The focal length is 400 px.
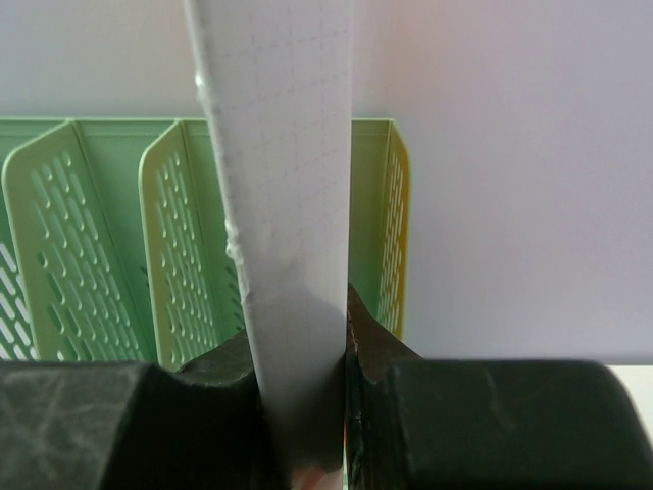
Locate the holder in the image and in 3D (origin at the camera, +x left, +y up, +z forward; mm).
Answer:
(92, 234), at (190, 7, 311)

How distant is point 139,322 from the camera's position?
380 mm

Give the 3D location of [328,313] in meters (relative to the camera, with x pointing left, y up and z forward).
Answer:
(0.001, -0.014, 0.078)

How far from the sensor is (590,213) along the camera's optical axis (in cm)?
35.0

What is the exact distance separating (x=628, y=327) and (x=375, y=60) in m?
0.39

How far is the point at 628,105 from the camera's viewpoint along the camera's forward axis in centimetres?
30.0

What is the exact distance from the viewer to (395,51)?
0.912 ft

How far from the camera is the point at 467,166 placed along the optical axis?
32.5cm

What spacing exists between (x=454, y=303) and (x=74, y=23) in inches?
15.23

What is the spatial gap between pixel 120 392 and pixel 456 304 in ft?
1.31

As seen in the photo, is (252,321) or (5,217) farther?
(5,217)

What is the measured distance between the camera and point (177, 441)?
4.5 centimetres

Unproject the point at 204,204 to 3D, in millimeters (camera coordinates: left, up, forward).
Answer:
(103, 30, 316)

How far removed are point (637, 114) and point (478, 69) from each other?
133 mm

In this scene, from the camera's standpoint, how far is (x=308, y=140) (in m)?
0.06

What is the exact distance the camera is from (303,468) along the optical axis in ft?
0.30

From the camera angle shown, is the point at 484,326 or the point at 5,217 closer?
the point at 5,217
